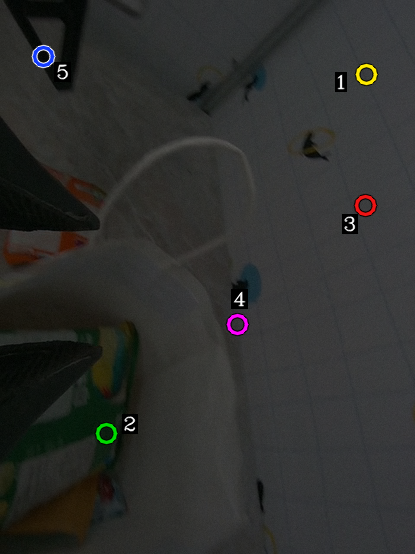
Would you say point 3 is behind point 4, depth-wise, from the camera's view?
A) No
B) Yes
A
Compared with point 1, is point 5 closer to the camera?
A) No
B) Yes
B
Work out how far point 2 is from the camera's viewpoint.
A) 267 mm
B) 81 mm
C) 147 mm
A
